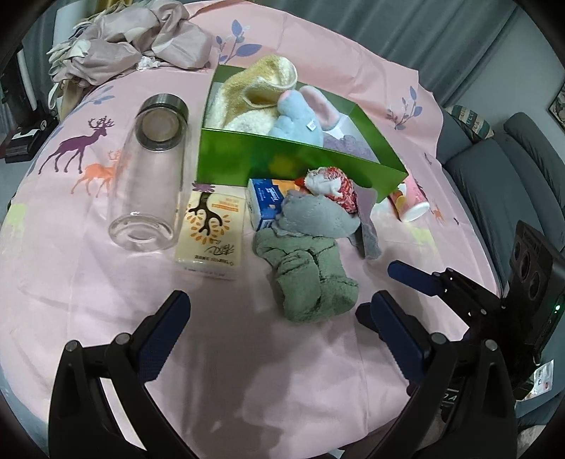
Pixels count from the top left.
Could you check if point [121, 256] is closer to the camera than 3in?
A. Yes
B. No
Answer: B.
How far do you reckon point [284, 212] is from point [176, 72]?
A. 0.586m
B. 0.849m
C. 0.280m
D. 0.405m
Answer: D.
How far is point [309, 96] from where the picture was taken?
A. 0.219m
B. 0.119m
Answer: A.
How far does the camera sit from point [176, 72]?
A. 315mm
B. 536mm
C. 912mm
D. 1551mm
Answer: A.
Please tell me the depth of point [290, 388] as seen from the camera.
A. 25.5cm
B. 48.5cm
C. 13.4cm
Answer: C.
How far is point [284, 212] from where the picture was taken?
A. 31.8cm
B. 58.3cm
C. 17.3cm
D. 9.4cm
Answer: C.
